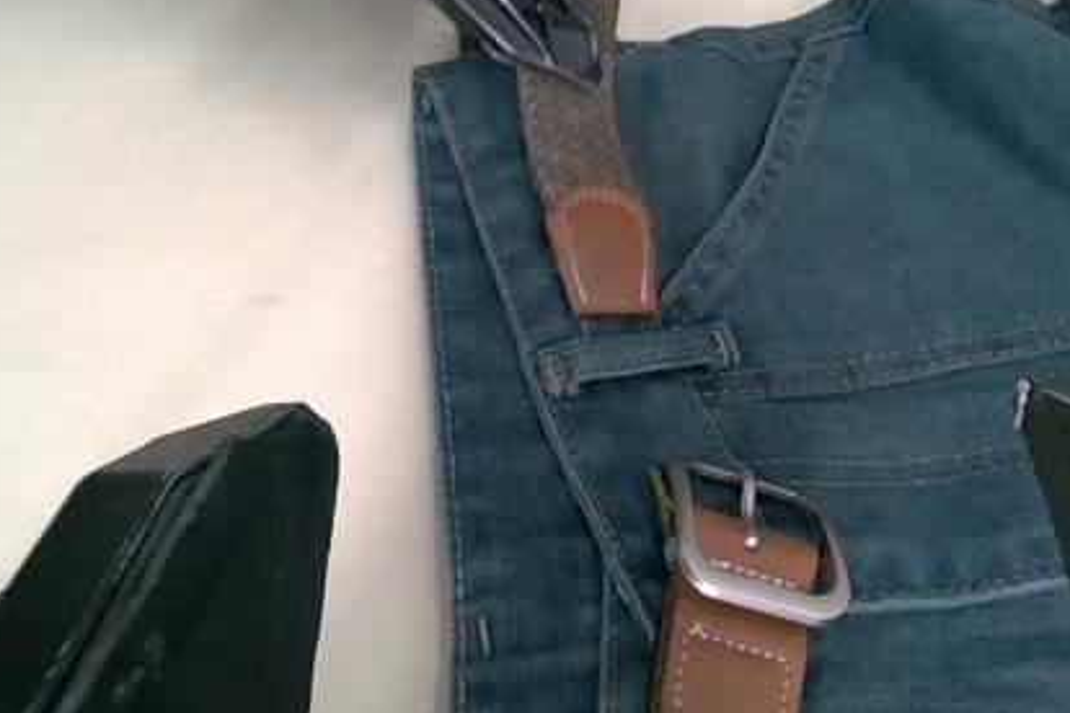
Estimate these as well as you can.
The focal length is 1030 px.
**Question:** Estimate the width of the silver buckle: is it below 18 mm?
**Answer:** Nope.

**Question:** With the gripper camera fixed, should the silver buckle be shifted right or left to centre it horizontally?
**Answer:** Left.

